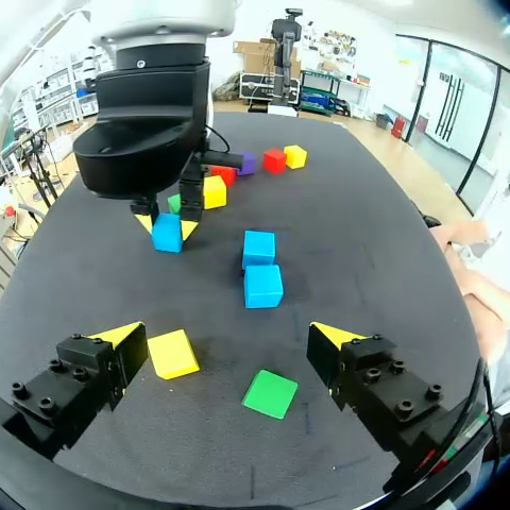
Query: Moving straight at a fixed speed, which of the red cube at (x=274, y=156) or the blue cube at (x=262, y=281) would take the camera more seconds to touch?
Result: the red cube
Query: Would the yellow cube at (x=172, y=356) be in the half of this photo touching the neighbouring image if the neighbour went on the left?
Result: yes
Query: If the gripper traveled in a straight line from the camera to each object, which trip would be longer, the green cube at (x=269, y=395) or the red cube at (x=274, y=156)?
Result: the red cube
Query: To move the yellow cube at (x=172, y=356) onto the spot of the blue cube at (x=262, y=281) by the shortest path, which way does it go in the image, right or left?
Result: right
